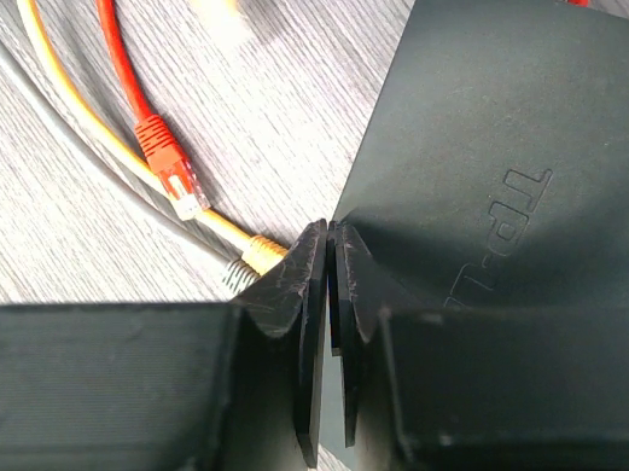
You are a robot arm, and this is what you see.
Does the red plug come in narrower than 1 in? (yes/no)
Yes
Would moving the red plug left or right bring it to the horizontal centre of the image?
Right
